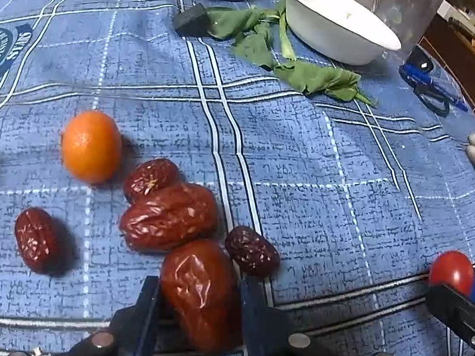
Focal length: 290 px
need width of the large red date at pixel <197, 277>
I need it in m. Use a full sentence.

The true width of the large red date at pixel <197, 277> is 0.025 m.

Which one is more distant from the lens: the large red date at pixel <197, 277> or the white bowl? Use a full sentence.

Of the large red date at pixel <197, 277> and the white bowl, the one sitting further away is the white bowl.

